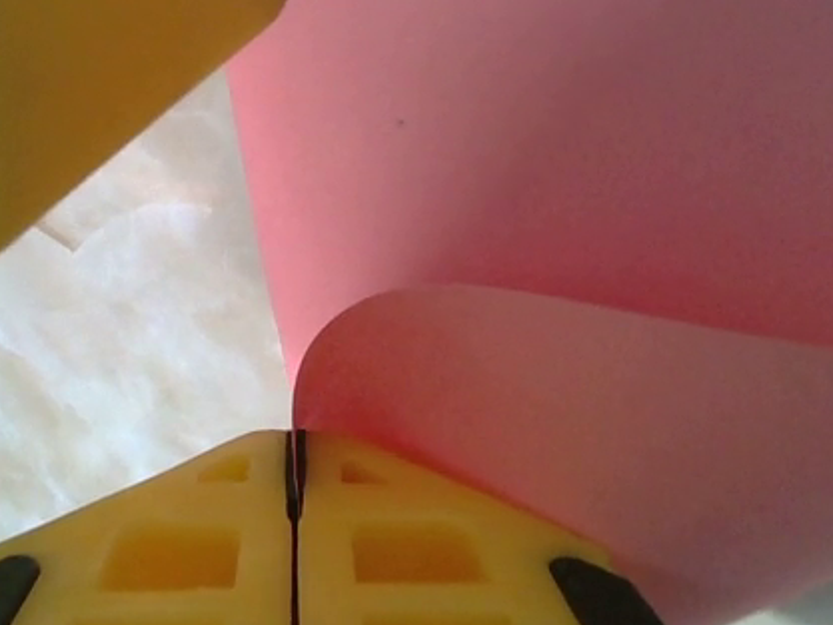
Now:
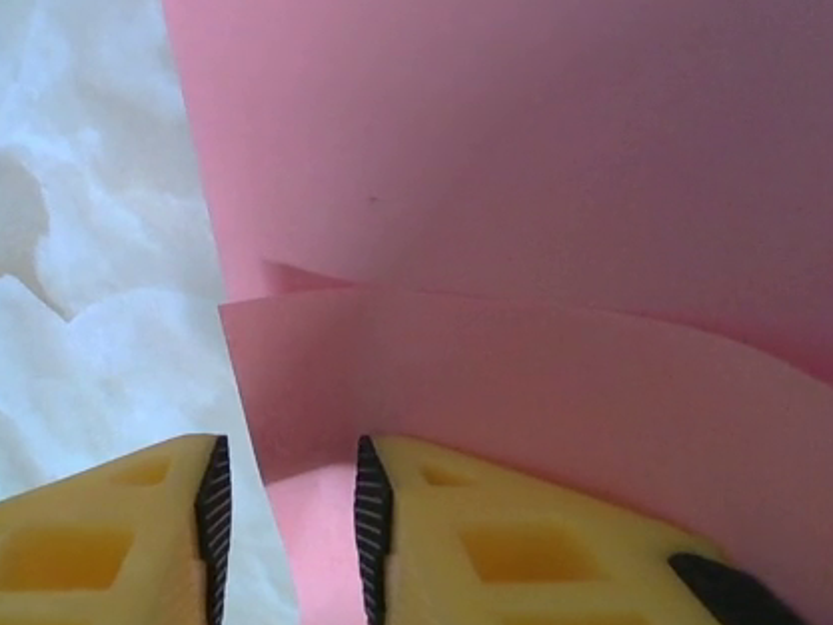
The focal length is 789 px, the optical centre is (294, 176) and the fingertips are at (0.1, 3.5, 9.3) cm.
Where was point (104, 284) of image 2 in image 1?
[110, 207]
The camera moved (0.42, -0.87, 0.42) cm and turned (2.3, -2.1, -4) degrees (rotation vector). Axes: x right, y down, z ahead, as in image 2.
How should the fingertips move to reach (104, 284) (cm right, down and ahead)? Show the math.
Same point in image 1: (110, 207)
Lens distortion: small
Without the rotation = (110, 207) rotated by (-2.3, 2.1, 4) degrees = (137, 227)
Parallax in y = 227 - 284 = -57 px
Pixels from centre = 227 - 176 = 51 px
Depth = (focal length × move down - pixels from centre × move ahead) / parallax = (789 × (-0.87) - 51 × 0.42) / (-57) = (-686.43 - 21.42) / (-57) = -707.85 / (-57) = 12.4 cm
Right of the camera = (x - centre x) × depth / focal length = (104 - 294) × 12.4 / 789 = -3.0 cm
Down from the camera = (y - centre y) × depth / focal length = (284 - 176) × 12.4 / 789 = 1.7 cm
Offset = (right, down, depth) - fingertips = (-3.0, 1.7, 12.4) - (0.1, 3.5, 9.3) = (-3.1, -1.8, 3.1) cm
Between the fingers? no
